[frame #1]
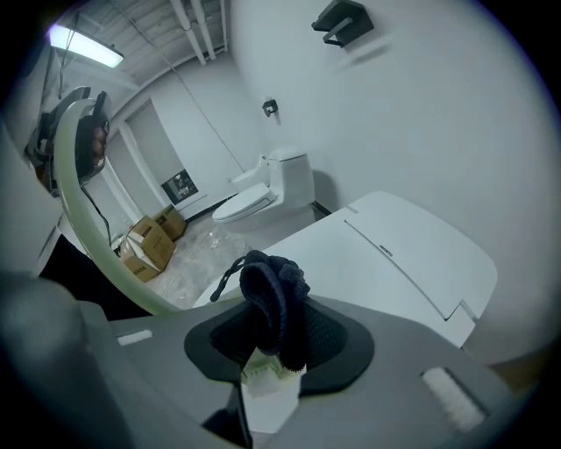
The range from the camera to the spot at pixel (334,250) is 278 millimetres.
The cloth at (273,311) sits 82 millimetres from the camera.
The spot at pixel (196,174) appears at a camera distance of 2106 millimetres.
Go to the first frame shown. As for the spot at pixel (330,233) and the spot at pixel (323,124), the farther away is the spot at pixel (323,124).
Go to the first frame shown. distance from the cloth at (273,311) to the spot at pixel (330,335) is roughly 40 millimetres
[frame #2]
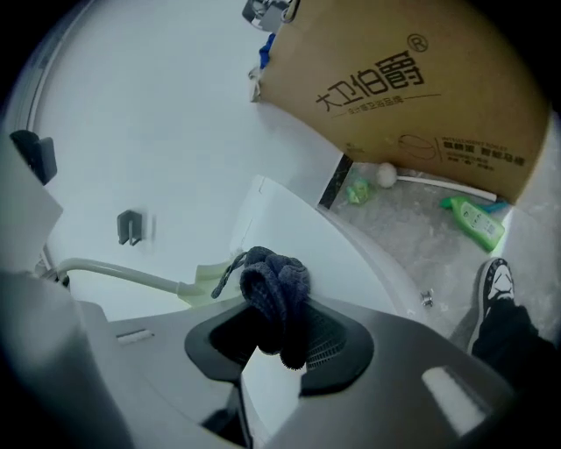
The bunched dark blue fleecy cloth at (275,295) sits 85 millimetres from the camera.
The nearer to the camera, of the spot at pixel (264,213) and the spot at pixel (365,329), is the spot at pixel (365,329).
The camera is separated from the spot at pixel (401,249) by 400 millimetres.
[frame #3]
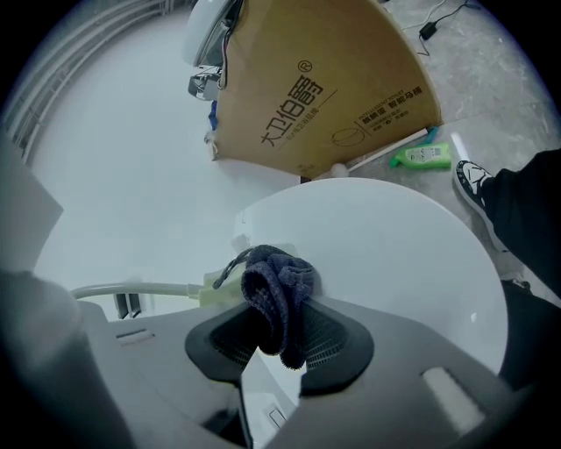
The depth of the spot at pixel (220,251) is 651 millimetres.
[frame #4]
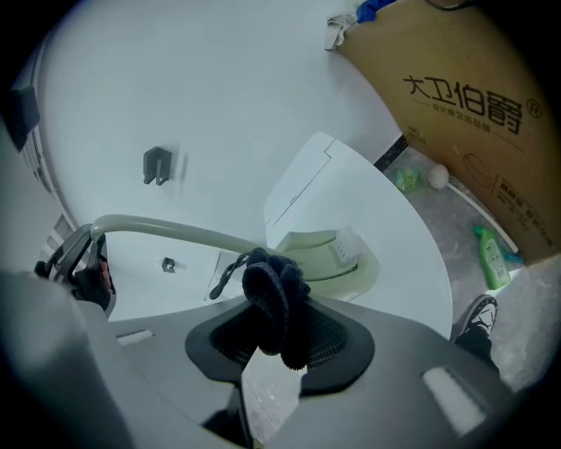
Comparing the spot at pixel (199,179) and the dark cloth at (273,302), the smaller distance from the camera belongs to the dark cloth at (273,302).
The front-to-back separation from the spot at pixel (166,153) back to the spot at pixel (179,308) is 1157 millimetres.
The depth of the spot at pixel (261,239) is 1025 millimetres.
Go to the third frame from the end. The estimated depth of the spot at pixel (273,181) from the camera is 311 millimetres.
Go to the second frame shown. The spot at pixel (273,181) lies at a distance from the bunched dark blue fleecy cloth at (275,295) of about 277 millimetres.
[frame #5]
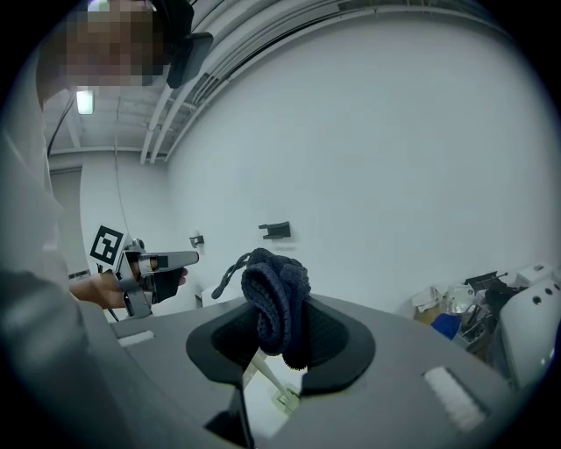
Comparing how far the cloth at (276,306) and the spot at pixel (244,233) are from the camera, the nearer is the cloth at (276,306).
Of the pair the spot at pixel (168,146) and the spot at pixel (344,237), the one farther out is the spot at pixel (168,146).
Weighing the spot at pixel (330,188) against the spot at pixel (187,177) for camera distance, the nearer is the spot at pixel (330,188).
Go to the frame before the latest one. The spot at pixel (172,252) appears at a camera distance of 1049 millimetres.
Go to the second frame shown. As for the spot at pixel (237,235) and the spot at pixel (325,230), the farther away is the spot at pixel (237,235).
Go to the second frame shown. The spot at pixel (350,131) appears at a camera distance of 434 millimetres.
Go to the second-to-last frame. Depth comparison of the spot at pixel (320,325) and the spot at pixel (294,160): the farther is the spot at pixel (294,160).
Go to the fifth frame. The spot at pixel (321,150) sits 619 millimetres from the camera.
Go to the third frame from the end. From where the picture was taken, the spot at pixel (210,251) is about 628 millimetres away.
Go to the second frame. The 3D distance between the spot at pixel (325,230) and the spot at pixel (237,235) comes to 439 millimetres.
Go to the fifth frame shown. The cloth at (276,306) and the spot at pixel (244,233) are 980 millimetres apart.
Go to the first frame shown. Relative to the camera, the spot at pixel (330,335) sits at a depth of 61 millimetres.
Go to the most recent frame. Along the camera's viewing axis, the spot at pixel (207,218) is 1279 millimetres out.
